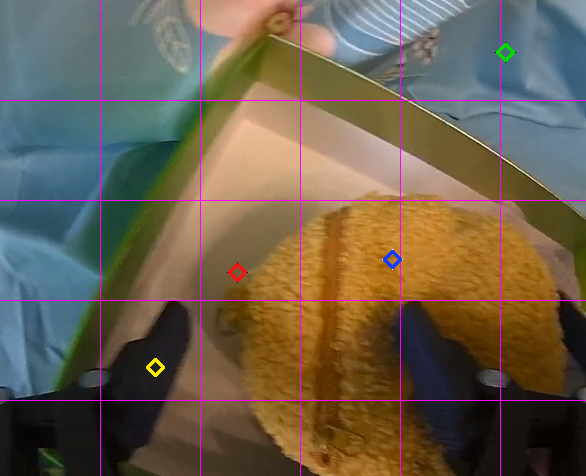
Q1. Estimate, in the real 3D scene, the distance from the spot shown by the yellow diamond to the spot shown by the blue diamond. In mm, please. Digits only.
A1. 82

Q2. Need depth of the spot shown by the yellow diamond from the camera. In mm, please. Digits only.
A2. 83

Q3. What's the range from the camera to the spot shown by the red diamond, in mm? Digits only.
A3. 184

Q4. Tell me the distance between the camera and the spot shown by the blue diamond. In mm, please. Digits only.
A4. 121

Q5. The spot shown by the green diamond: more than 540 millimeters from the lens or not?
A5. No.

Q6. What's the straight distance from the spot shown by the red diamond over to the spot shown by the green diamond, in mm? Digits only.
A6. 309

